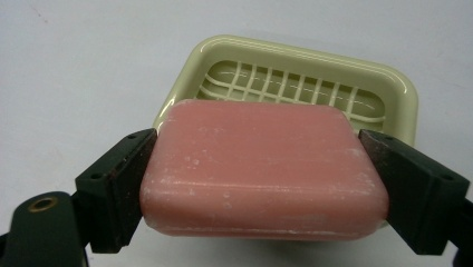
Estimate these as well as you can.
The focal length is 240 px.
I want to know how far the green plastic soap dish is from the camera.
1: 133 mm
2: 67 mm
1

